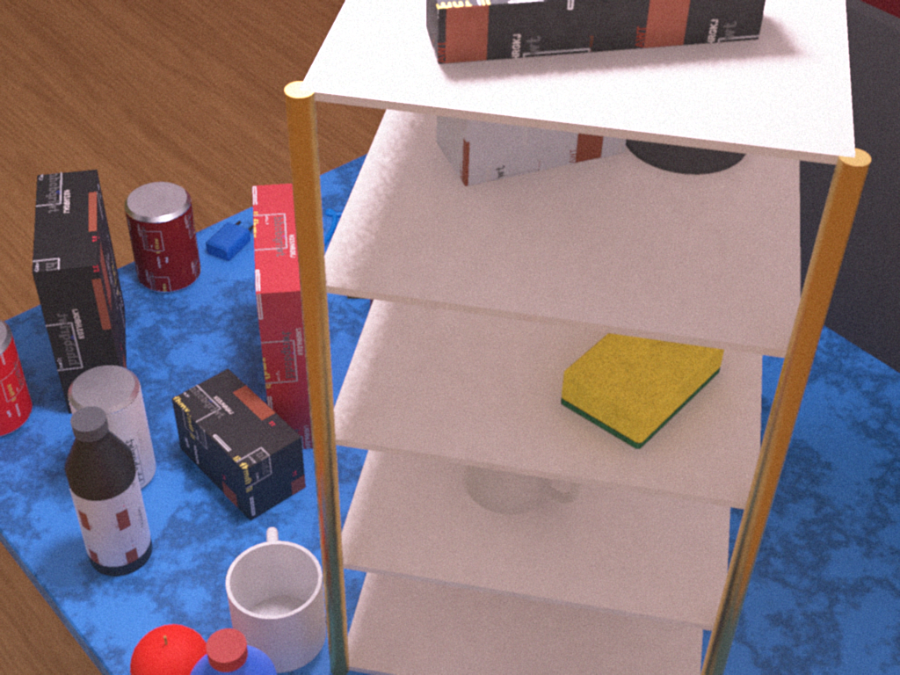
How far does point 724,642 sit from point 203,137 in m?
2.349

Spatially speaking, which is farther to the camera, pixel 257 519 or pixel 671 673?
pixel 257 519

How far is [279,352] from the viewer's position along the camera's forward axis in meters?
1.234

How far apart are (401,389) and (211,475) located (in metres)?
0.384

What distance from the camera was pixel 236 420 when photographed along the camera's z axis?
1255 millimetres

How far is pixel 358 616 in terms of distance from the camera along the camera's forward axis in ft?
3.847

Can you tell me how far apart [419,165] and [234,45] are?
2605 millimetres

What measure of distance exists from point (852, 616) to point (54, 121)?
2.469 m

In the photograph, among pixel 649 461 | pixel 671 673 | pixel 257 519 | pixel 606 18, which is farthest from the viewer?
pixel 257 519

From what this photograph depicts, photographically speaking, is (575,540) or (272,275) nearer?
(575,540)

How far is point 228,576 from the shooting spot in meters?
1.112

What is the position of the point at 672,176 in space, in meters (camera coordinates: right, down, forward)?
(0.161, -0.116, 0.936)

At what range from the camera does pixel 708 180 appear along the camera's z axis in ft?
3.060

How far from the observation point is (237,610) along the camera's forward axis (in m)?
1.091

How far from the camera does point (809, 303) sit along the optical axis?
76.5cm

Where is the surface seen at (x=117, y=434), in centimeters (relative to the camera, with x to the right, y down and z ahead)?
(-31.3, 9.1, 121.9)

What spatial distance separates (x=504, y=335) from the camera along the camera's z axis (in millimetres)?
1023
